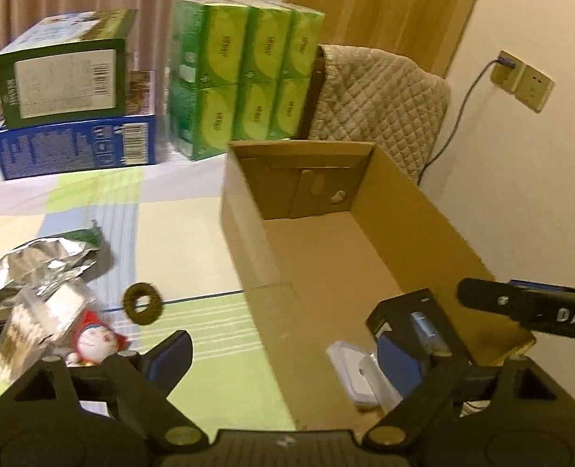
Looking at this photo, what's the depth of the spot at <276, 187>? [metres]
0.457 m
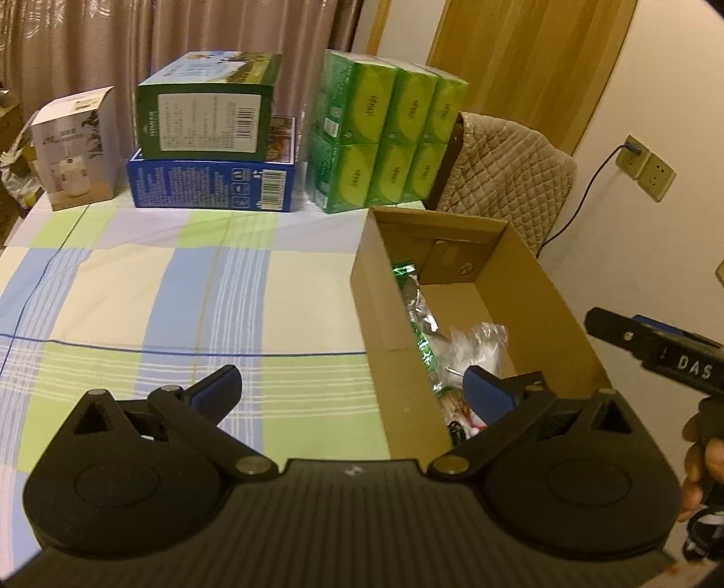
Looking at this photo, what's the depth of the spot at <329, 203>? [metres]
0.555 m
